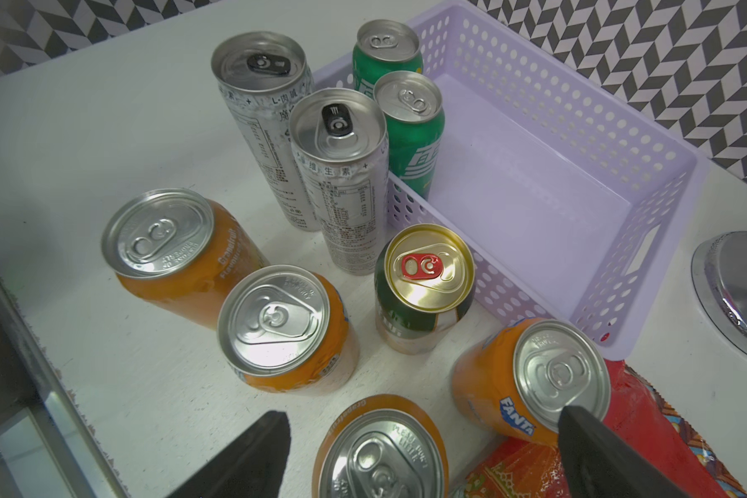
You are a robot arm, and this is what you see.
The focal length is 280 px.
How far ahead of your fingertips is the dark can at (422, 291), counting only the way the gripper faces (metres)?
around 0.073 metres
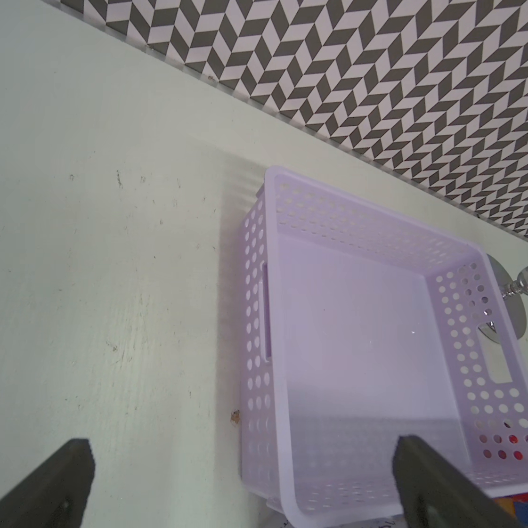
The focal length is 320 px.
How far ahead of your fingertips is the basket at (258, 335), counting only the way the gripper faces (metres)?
around 0.147 metres
